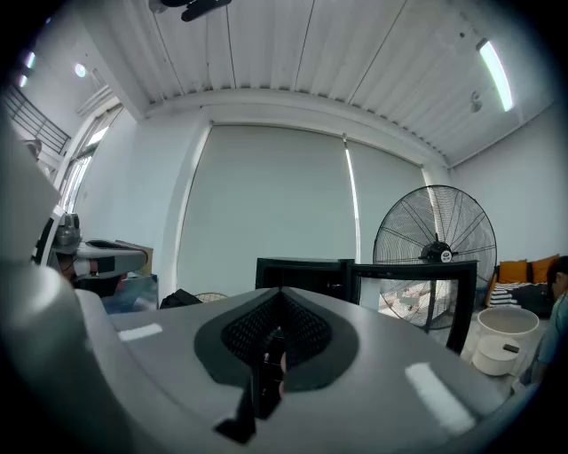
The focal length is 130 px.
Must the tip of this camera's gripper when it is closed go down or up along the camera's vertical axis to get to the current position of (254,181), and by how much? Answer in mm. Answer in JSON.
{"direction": "up", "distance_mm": 473}

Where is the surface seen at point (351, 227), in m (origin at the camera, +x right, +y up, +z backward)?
(0.684, -0.042, -1.237)

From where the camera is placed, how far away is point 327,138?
57.97 inches

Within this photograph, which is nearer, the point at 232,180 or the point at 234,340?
the point at 234,340

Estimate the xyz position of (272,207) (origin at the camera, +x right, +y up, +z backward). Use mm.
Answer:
(-84, 152, -1245)

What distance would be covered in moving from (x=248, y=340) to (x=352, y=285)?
1.561ft

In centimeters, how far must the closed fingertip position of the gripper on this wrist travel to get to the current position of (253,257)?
109.1

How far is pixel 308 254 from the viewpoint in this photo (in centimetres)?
117.0

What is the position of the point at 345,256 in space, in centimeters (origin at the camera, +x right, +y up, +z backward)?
(60.3, -31.8, -117.5)

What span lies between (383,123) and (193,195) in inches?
101.58

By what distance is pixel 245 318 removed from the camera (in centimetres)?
6.7

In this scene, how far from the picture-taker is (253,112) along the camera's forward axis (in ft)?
4.574

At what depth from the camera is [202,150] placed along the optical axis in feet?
4.446

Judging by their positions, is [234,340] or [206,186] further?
[206,186]

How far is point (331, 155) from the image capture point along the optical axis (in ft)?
4.636

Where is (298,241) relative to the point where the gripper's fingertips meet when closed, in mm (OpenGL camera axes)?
(158, -113, -1083)

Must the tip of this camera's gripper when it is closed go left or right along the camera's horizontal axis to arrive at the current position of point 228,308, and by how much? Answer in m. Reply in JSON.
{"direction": "left", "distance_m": 0.026}

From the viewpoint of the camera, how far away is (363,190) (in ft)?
4.390

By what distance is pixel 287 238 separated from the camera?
1191mm

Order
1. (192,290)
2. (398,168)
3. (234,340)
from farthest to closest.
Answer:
1. (398,168)
2. (192,290)
3. (234,340)

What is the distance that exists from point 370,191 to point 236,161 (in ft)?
5.015

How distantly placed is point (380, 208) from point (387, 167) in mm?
663

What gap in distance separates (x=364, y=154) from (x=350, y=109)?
637 mm

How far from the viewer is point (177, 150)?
1.171 metres

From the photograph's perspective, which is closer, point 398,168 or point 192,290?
point 192,290

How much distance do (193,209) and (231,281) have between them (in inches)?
30.98

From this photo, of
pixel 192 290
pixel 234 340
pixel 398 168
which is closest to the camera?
pixel 234 340
